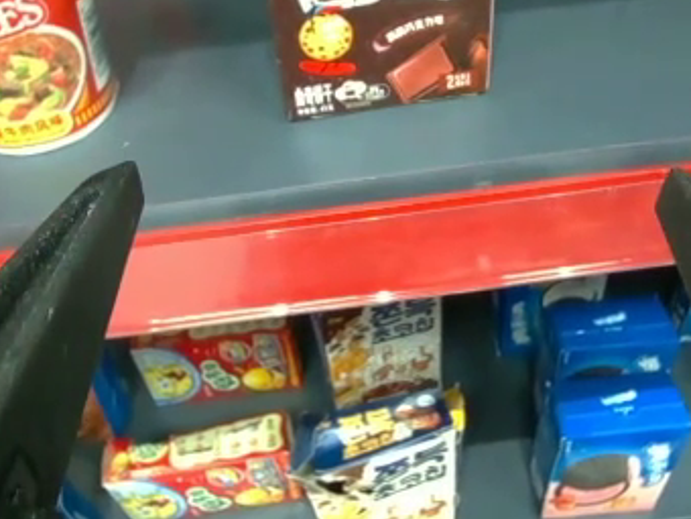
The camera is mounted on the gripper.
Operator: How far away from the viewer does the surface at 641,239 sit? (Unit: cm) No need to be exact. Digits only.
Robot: 27
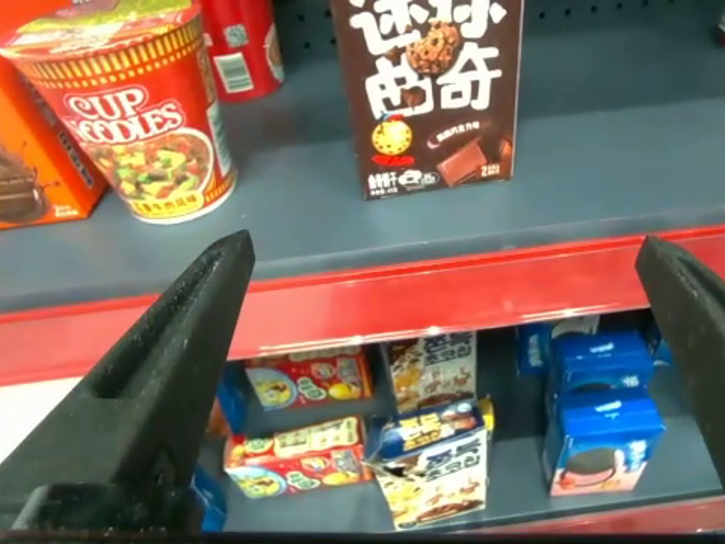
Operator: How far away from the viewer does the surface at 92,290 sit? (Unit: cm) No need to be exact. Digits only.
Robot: 27
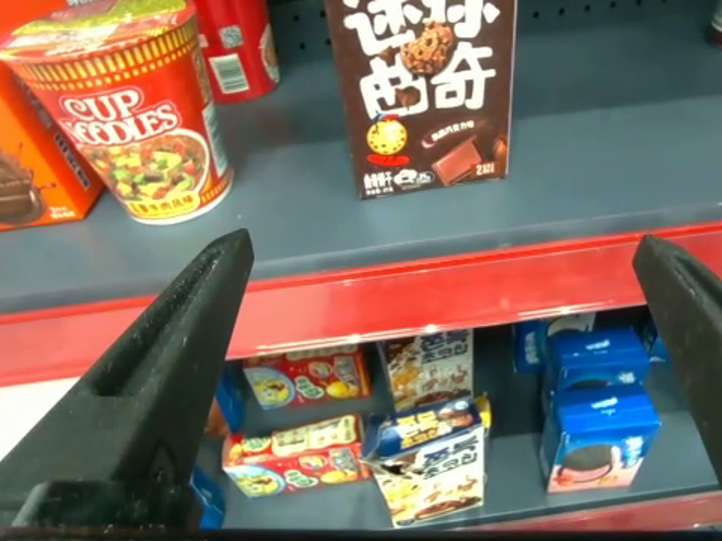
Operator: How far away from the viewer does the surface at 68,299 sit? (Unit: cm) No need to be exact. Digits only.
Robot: 27
